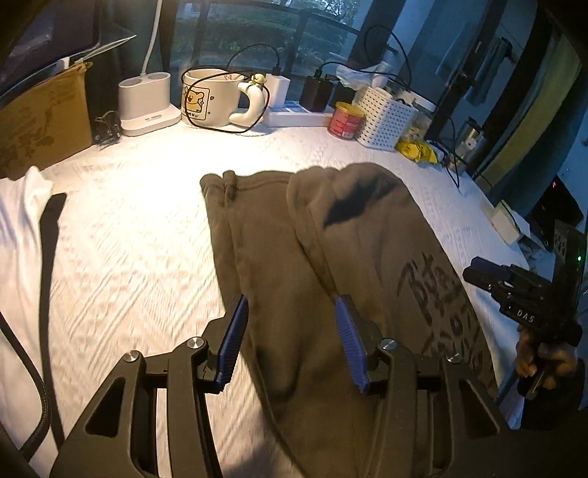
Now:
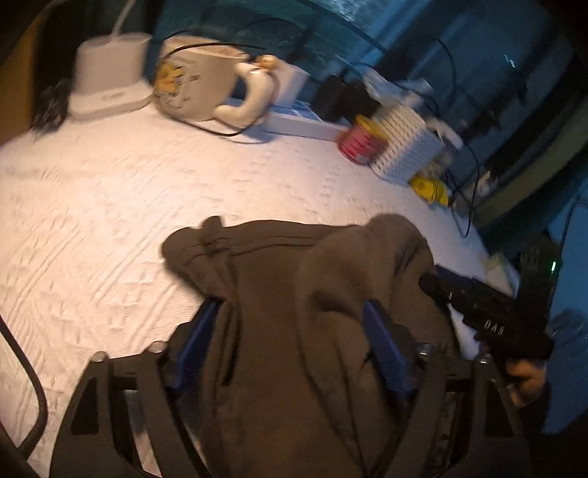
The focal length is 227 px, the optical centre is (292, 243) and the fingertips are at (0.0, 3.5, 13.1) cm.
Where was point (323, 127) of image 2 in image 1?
[312, 116]
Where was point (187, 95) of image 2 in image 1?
[208, 110]
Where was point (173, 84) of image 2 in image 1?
[197, 104]
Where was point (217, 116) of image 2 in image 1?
[231, 121]
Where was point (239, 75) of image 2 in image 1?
[241, 91]
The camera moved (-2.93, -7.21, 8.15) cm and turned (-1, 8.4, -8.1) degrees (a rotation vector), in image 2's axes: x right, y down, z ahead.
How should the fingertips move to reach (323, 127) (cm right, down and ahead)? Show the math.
In image 1: (312, 116)
Lens distortion: too large to triangulate
Depth ~ 29.0 cm
Right of the camera ~ 4.4 cm
Down from the camera ~ -16.5 cm
From the fingertips = (right, down, depth) - fingertips = (4.4, -16.5, 29.0) - (0.0, 3.5, 13.1) = (4.4, -20.0, 15.9) cm
Is that point where the fingertips would close? no
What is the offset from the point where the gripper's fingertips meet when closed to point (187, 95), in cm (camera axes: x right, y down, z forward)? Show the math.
In image 1: (208, 110)
Lens distortion: too large to triangulate
Depth ~ 17.2 cm
Right of the camera ~ -10.4 cm
Down from the camera ~ -14.7 cm
From the fingertips = (right, down, depth) - fingertips = (-10.4, -14.7, 17.2) - (0.0, 3.5, 13.1) = (-10.4, -18.2, 4.1) cm
Is that point where the fingertips would close? no
